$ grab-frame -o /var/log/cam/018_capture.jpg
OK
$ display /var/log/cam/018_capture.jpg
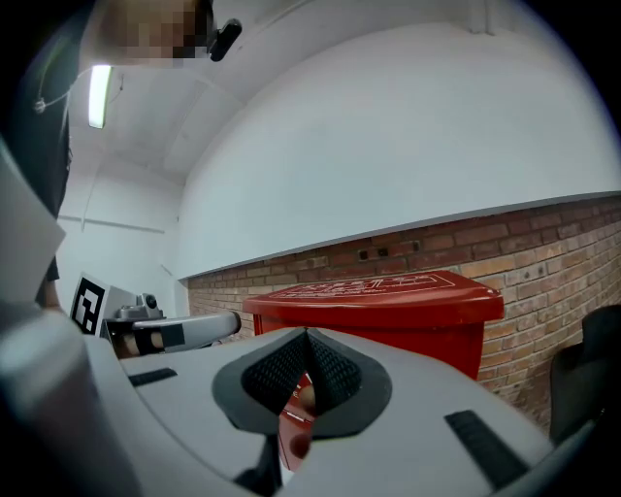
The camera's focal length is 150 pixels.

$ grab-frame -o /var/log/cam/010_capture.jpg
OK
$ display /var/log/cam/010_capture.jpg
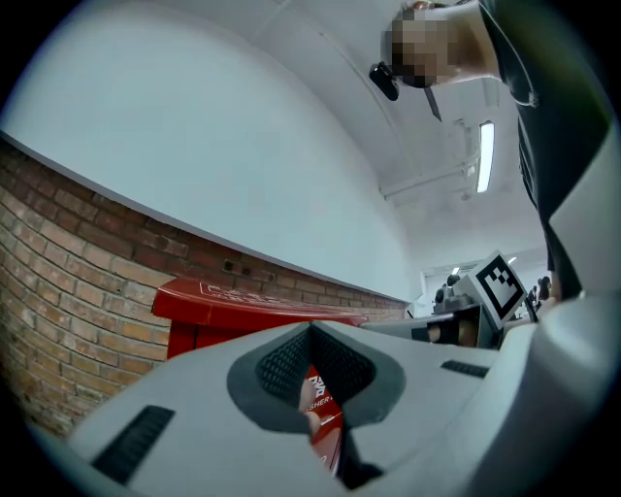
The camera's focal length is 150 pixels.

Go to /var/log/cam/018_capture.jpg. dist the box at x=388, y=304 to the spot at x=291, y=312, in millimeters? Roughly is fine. 124 mm
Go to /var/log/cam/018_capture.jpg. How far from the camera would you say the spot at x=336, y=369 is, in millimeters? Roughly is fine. Looks like 74 mm.
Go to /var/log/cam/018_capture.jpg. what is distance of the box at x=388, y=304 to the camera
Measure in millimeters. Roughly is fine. Its depth is about 134 mm.
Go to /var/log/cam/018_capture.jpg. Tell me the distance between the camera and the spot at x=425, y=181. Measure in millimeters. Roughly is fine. Roughly 350 mm.
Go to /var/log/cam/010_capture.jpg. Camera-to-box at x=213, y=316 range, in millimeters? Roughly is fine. About 116 mm.
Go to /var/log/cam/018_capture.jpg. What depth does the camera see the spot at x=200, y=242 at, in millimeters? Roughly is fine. Looks like 1136 mm.
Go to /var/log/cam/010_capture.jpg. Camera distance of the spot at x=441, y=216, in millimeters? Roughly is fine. Somewhere near 2748 mm.
